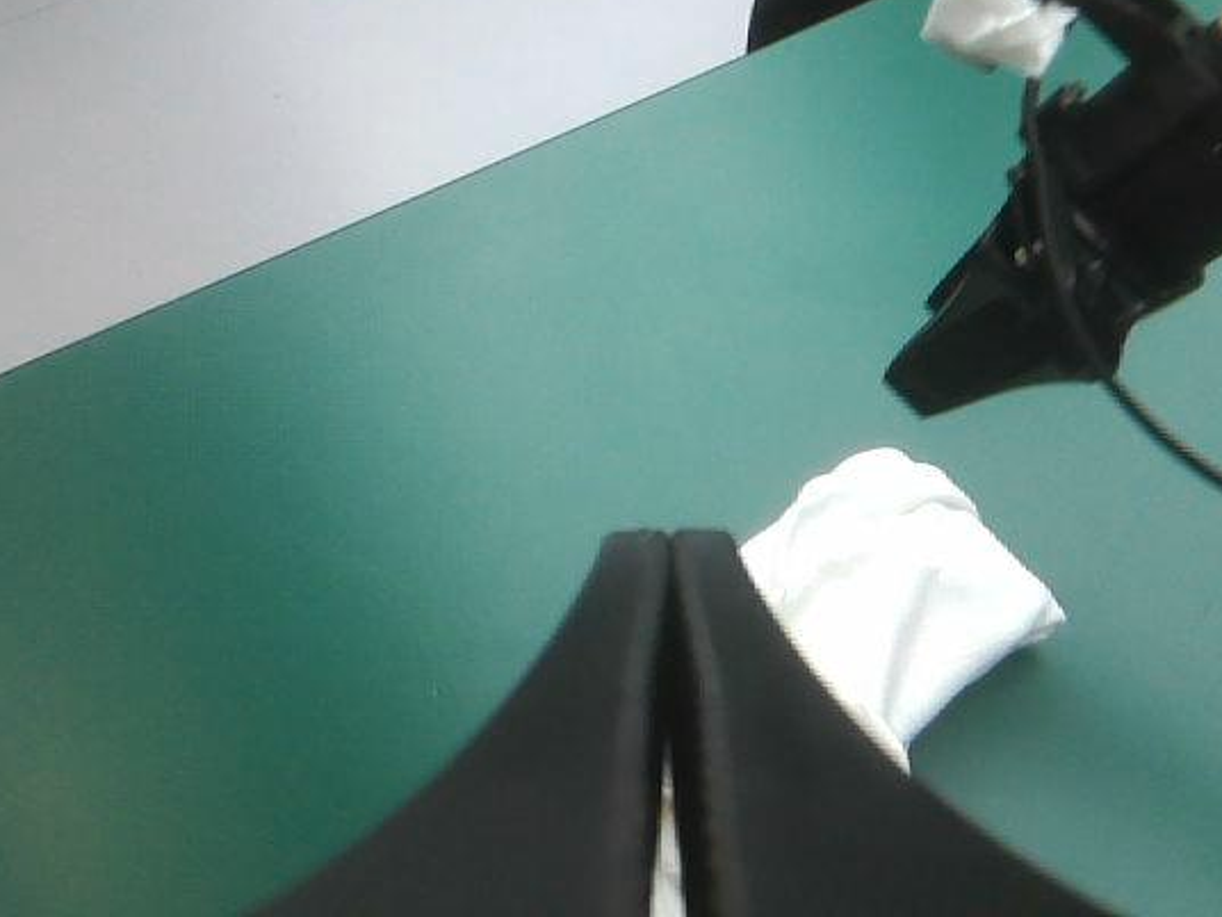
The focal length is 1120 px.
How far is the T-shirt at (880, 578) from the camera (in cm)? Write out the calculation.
Physical size: about 11.3 cm
Endpoints: (800, 492), (975, 679)
Apparent size = sqrt((975 - 800)^2 + (679 - 492)^2) = 256 px
Distance = focal length * physical size / apparent size = 1120 * 11.3 / 256 = 49.4 cm
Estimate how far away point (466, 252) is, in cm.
67.9
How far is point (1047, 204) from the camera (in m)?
0.37
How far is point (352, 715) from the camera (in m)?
0.52
